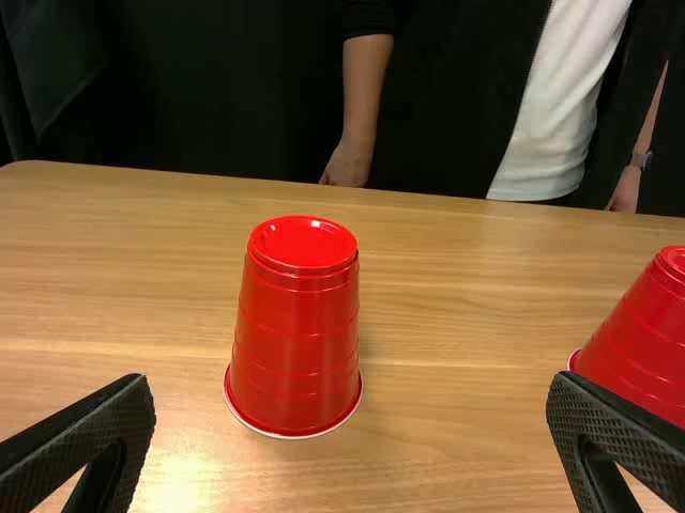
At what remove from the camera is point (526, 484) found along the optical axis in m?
0.245

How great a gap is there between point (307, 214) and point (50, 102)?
417 mm

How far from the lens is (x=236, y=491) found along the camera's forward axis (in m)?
0.222

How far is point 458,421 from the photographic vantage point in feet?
0.916

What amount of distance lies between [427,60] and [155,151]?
44.8cm

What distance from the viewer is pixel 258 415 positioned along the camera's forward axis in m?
0.253

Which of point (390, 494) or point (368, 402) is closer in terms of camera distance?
point (390, 494)

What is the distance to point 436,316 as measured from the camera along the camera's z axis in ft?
1.236

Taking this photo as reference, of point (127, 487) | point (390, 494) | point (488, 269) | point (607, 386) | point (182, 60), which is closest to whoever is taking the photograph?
point (127, 487)

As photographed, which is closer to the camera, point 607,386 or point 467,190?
point 607,386

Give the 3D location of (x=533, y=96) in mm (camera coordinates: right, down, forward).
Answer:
(270, -228, 598)

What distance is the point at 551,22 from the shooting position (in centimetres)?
55.4

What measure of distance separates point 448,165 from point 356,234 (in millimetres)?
250

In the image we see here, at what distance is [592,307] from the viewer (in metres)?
0.420

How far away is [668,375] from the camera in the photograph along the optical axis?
24.5 centimetres

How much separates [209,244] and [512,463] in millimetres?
337

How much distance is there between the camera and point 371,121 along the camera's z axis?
64.8 cm

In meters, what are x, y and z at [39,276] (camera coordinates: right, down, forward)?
(-0.266, 0.019, 0.359)

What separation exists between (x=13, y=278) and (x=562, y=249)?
585 mm

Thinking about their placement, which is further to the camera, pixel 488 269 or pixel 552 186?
pixel 552 186

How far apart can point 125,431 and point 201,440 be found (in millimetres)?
197

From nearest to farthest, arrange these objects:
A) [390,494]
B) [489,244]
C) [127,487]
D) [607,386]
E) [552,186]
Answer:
[127,487]
[390,494]
[607,386]
[489,244]
[552,186]

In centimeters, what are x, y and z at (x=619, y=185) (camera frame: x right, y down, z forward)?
(46.4, -11.8, 70.5)
